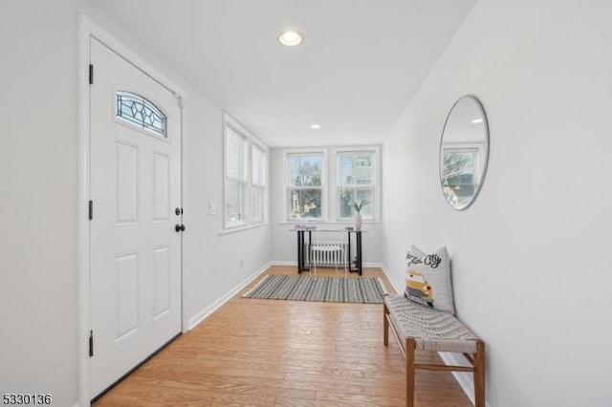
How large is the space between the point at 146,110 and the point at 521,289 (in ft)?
8.47

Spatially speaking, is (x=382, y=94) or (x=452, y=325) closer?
(x=452, y=325)

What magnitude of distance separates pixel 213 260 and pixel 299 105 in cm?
206

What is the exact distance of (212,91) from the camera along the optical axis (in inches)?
107

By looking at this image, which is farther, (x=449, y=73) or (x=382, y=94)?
(x=382, y=94)

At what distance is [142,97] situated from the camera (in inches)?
77.4

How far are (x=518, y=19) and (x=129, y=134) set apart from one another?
2288 millimetres

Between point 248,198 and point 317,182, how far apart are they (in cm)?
171

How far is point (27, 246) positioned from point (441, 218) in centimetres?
249

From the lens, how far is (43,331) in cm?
127

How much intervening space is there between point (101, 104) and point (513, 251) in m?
2.38

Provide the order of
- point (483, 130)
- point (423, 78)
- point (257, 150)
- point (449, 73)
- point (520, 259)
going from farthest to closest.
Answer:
point (257, 150), point (423, 78), point (449, 73), point (483, 130), point (520, 259)

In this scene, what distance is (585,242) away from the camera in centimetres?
85

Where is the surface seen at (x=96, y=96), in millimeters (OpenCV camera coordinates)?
(-1254, -643, 1569)

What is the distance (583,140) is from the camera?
86cm

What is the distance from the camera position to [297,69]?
2.29 m

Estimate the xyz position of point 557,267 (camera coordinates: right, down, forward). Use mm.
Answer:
(919, 235, 958)

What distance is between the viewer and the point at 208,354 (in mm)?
2057

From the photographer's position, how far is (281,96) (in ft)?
9.37

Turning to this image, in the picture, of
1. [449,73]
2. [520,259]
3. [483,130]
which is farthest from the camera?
[449,73]

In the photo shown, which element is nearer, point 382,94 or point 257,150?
point 382,94

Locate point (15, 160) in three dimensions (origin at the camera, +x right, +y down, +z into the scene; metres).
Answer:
(-1.29, -0.19, 1.17)

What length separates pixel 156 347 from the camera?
81.4 inches
